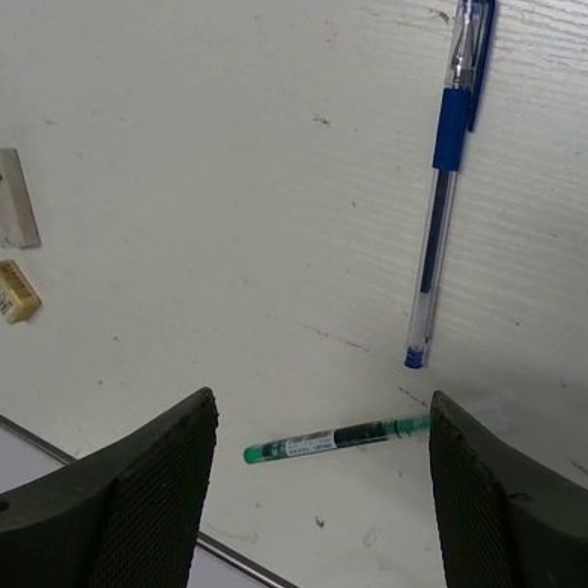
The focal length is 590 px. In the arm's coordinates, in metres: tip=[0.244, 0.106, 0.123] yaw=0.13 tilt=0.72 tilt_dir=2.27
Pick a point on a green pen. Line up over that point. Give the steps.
Green pen: pixel (373, 432)
Spot straight below the gripper: (446, 305)
Gap right in the picture ≈ -0.030 m
Gap up in the picture ≈ -0.064 m
Picture right, in the arm's axes = (cos(yaw), sin(yaw)) = (cos(0.13), sin(0.13)) = (0.992, 0.130)
Picture up, in the arm's axes = (-sin(yaw), cos(yaw)) = (-0.130, 0.992)
Move = gap right · picture right + gap up · picture up = -0.030 · (0.992, 0.130) + (-0.064) · (-0.130, 0.992) = (-0.021, -0.067) m
Goal = tip + move = (0.244, 0.106) + (-0.021, -0.067) = (0.223, 0.039) m
Length of the move = √((-0.021)² + (-0.067)²) = 0.070 m
Lined up to begin with (within 0.02 m)? 0.070 ≥ 0.02, so no
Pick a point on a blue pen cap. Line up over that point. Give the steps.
Blue pen cap: pixel (477, 3)
Spot straight below the gripper: (446, 305)
Gap right in the picture ≈ 0.007 m
Gap up in the picture ≈ 0.111 m
Picture right, in the arm's axes = (cos(yaw), sin(yaw)) = (cos(0.13), sin(0.13)) = (0.992, 0.130)
Picture up, in the arm's axes = (-sin(yaw), cos(yaw)) = (-0.130, 0.992)
Move = gap right · picture right + gap up · picture up = 0.007 · (0.992, 0.130) + 0.111 · (-0.130, 0.992) = (-0.007, 0.111) m
Goal = tip + move = (0.244, 0.106) + (-0.007, 0.111) = (0.237, 0.217) m
Length of the move = √((-0.007)² + 0.111²) = 0.111 m
Lined up to begin with (within 0.02 m)? 0.111 ≥ 0.02, so no
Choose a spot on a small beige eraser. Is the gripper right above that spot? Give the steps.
Small beige eraser: pixel (0, 166)
Spot straight below the gripper: (446, 305)
Gap right in the picture ≈ -0.249 m
Gap up in the picture ≈ 0.054 m
Picture right, in the arm's axes = (cos(yaw), sin(yaw)) = (cos(0.13), sin(0.13)) = (0.992, 0.130)
Picture up, in the arm's axes = (-sin(yaw), cos(yaw)) = (-0.130, 0.992)
Move = gap right · picture right + gap up · picture up = -0.249 · (0.992, 0.130) + 0.054 · (-0.130, 0.992) = (-0.254, 0.021) m
Goal = tip + move = (0.244, 0.106) + (-0.254, 0.021) = (-0.010, 0.127) m
Length of the move = √((-0.254)² + 0.021²) = 0.255 m
Lined up (within 0.02 m)? 0.255 ≥ 0.02, so no
